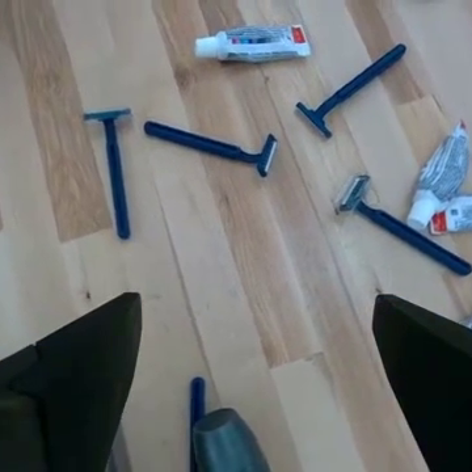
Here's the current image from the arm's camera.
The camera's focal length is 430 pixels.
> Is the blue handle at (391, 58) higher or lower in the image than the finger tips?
In the image, the blue handle at (391, 58) appears higher than the finger tips.
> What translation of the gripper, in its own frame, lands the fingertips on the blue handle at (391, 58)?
Move 5.6 inches to the right, 2.9 inches up and 12.3 inches forward.
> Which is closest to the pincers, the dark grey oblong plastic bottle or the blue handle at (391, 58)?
Looks like the dark grey oblong plastic bottle.
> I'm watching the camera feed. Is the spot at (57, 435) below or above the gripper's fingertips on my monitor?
The spot at (57, 435) appears below the gripper's fingertips in the 2D image.
